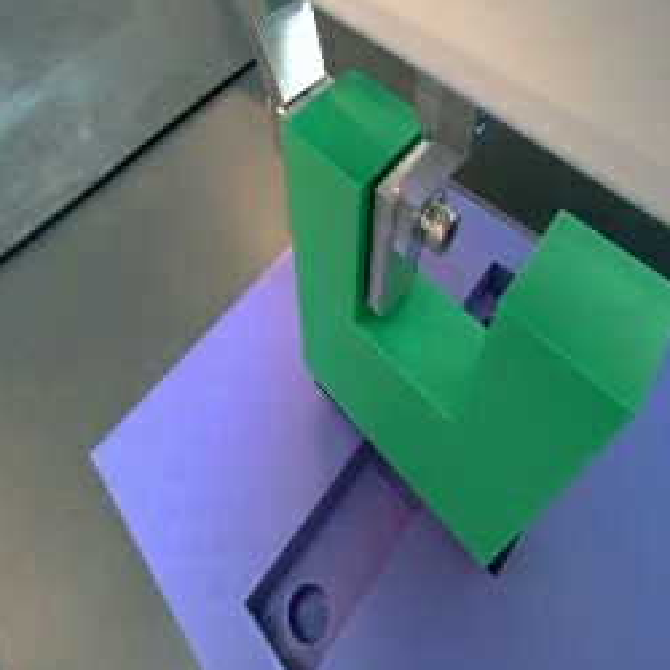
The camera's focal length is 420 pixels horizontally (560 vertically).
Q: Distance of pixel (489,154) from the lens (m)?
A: Pixel (489,154) has a depth from the camera of 0.333m.
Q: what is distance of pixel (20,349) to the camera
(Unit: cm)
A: The distance between the lens and pixel (20,349) is 30.9cm.
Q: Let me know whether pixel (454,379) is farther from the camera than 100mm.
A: Yes.
